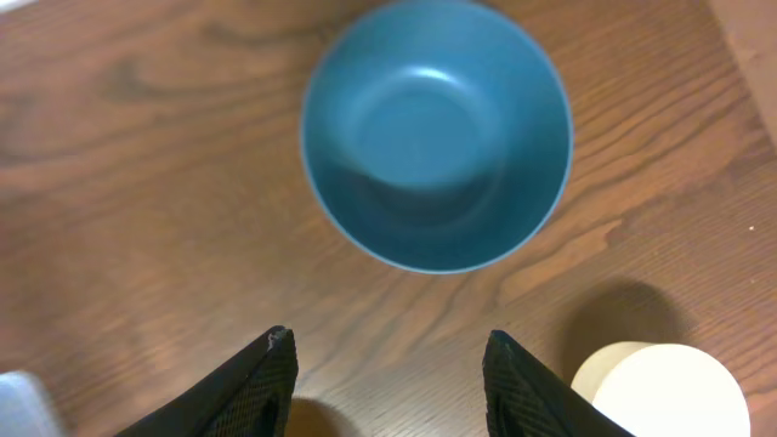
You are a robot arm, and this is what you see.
The approach-axis offset between the TCP and the blue bowl @ (438, 114) is 24.2 centimetres.
The gripper, to aim squarely at the blue bowl @ (438, 114), must move in the image up.
The lateral shift required before the jaws line up with the blue bowl @ (438, 114) is 4.0 centimetres right.
